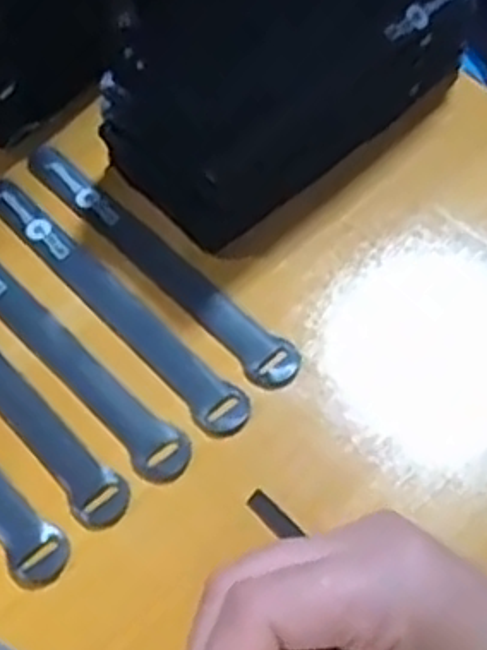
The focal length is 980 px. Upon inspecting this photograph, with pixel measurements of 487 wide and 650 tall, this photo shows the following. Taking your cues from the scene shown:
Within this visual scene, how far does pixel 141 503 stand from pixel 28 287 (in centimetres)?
14.1

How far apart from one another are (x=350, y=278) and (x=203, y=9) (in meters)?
0.237

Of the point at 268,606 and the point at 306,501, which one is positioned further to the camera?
the point at 306,501

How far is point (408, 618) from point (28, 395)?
0.300m

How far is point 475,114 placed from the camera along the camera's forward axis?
594 millimetres

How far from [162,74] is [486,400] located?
1.043 ft

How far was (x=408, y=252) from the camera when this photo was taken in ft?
1.719

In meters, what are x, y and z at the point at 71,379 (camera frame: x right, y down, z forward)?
(-0.086, 0.028, 0.485)

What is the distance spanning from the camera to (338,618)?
0.727 feet

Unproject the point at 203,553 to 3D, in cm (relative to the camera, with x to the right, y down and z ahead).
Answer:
(-1.8, 10.2, 43.2)

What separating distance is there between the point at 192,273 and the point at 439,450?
0.158 m

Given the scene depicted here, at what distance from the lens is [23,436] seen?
0.470m

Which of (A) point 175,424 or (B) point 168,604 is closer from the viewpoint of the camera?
(B) point 168,604

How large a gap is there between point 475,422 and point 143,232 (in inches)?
8.01

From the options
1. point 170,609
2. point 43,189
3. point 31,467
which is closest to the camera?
point 170,609

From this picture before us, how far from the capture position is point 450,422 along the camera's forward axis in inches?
19.28

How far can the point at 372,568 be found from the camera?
0.225 m

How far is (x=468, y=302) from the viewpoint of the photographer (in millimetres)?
501

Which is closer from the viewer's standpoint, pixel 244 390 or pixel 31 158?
pixel 244 390

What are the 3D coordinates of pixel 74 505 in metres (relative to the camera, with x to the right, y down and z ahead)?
(-0.079, 0.084, 0.447)

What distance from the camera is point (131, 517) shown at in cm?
44.4

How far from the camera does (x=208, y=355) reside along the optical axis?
49.4 centimetres

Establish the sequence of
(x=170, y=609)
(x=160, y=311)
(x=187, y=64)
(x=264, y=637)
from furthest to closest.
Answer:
(x=187, y=64)
(x=160, y=311)
(x=170, y=609)
(x=264, y=637)
